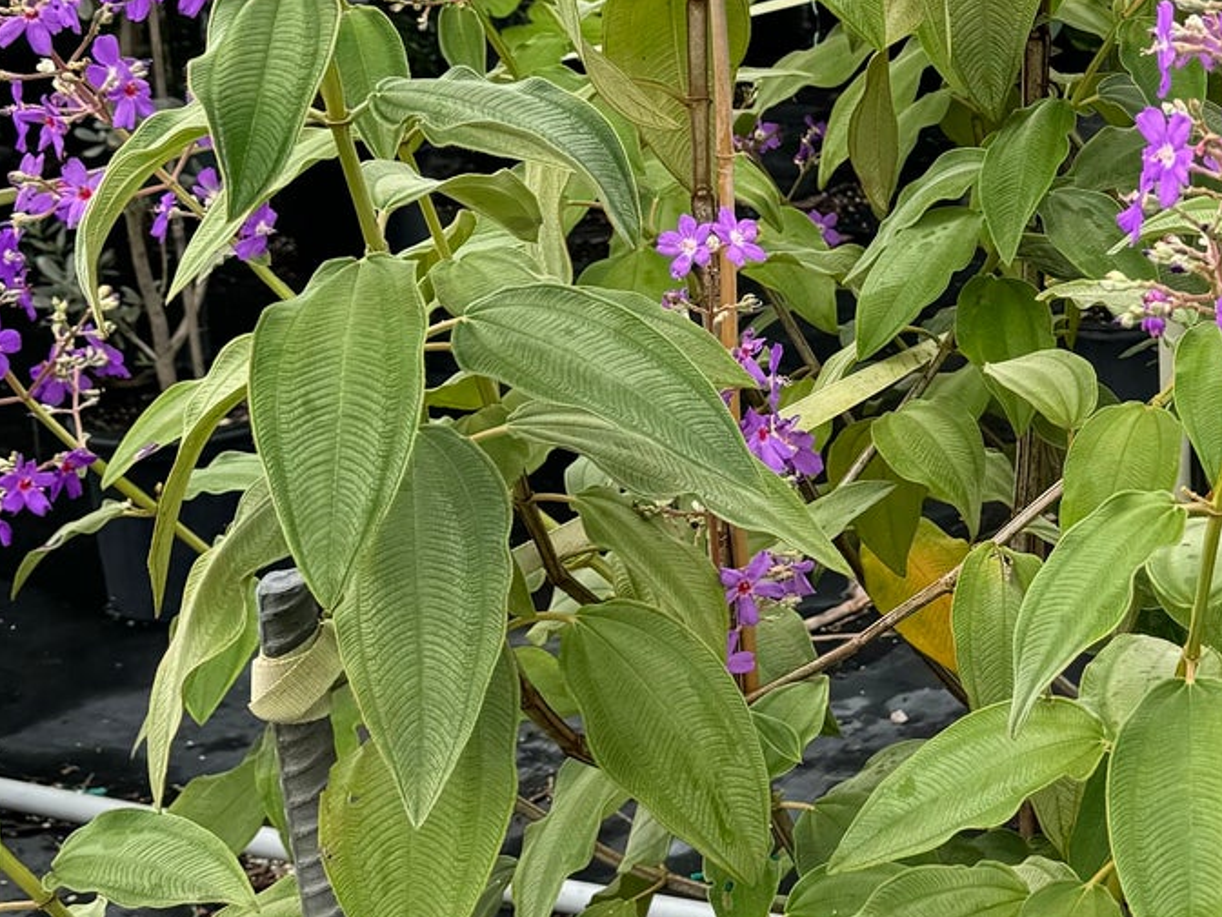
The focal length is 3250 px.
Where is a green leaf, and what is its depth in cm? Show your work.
Position in the image: (430, 614)
Edge pixels: (410, 819), (451, 426)
Apparent size = √((451 − 410)² + (819 − 426)²) = 395 px
Actual size ≈ 19.7 cm
Depth = focal length × actual size / apparent size = 3250 × 19.7 / 395 = 162.1 cm
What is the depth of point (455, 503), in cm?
167.1
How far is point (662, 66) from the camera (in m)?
2.043
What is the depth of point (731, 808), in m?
1.808
